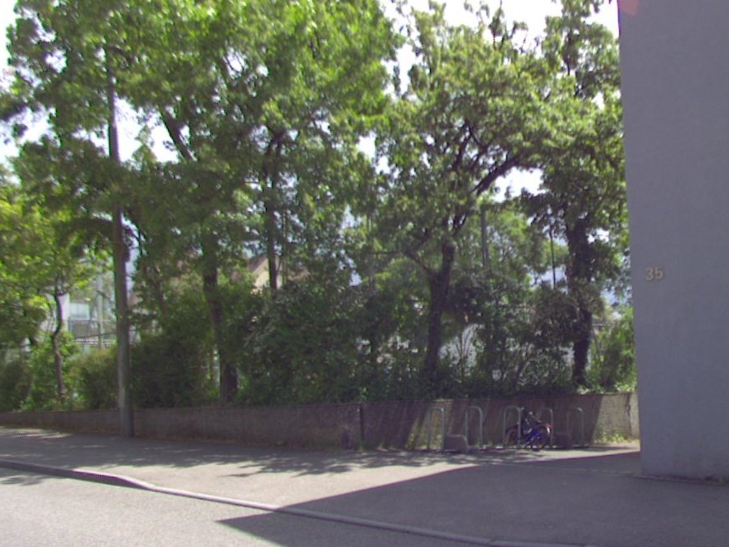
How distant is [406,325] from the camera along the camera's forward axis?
16115mm

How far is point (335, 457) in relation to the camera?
520 inches

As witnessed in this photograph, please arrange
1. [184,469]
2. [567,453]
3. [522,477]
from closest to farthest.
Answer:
[522,477], [184,469], [567,453]

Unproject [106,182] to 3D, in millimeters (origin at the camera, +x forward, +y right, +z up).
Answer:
(19764, -5736, 1925)

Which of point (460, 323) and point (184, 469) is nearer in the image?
point (184, 469)

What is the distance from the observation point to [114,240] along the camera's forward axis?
20.2 metres

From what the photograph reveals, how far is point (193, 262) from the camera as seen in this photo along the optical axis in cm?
1783

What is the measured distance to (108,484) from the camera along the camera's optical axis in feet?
39.4

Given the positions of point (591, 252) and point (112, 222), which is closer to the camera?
point (591, 252)

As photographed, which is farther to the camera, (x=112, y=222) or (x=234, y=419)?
(x=112, y=222)

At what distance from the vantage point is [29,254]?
87.1ft

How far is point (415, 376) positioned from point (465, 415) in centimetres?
125

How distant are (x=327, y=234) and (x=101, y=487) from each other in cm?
578

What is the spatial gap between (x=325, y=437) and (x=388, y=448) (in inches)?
57.4

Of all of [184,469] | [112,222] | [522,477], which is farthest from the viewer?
[112,222]

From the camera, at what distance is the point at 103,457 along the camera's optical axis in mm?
15122

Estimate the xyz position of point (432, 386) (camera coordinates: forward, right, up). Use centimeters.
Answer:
(1627, 137, -219)

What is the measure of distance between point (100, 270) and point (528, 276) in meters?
12.6

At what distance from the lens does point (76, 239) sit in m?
23.9

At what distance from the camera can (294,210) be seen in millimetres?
16724

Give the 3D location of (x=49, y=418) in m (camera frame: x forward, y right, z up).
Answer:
(23.97, -8.69, -3.99)

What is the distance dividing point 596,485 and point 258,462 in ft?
19.9

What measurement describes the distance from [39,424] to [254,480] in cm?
1528
